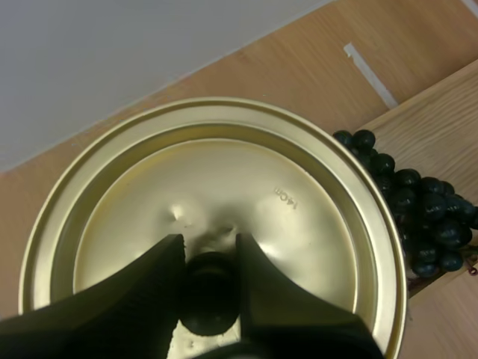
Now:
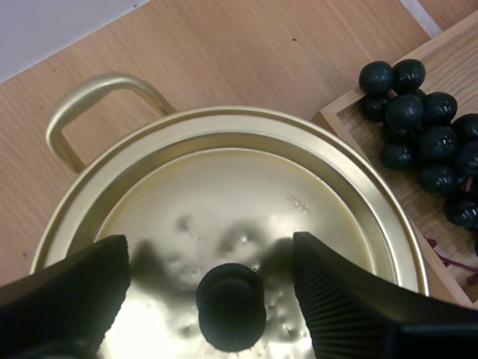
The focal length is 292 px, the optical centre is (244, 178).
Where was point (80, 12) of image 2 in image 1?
[140, 81]
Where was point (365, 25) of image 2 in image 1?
[342, 97]
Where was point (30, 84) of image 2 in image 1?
[103, 131]
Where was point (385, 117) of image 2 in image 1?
hidden
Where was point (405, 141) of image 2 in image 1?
hidden
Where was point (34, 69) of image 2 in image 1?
[106, 121]
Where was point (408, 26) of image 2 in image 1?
[373, 99]
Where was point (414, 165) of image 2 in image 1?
hidden
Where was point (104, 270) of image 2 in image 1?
on the gripper
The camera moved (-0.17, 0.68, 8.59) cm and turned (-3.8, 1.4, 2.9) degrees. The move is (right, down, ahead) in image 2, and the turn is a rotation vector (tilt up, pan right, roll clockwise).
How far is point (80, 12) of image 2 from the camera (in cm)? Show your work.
In image 1: (140, 81)
Lens distortion: small
Without the rotation = (140, 81) rotated by (3.8, -1.4, -2.9) degrees = (124, 64)
Disparity in y = 64 - 12 = 52 px
Pixels from centre = 64 - 178 = -114 px
Depth = (focal length * move down - pixels from centre * move ahead) / disparity = (292 * 0.68 - (-114) * 8.59) / 52 = (198.56 - (-979.26)) / 52 = 1177.82 / 52 = 22.7 cm
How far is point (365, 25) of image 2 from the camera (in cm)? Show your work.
In image 1: (342, 97)
Lens distortion: small
Without the rotation = (342, 97) rotated by (3.8, -1.4, -2.9) degrees = (331, 72)
Disparity in y = 72 - 25 = 47 px
Pixels from centre = 72 - 178 = -106 px
Depth = (focal length * move down - pixels from centre * move ahead) / disparity = (292 * 0.68 - (-106) * 8.59) / 47 = (198.56 - (-910.54)) / 47 = 1109.1 / 47 = 23.6 cm
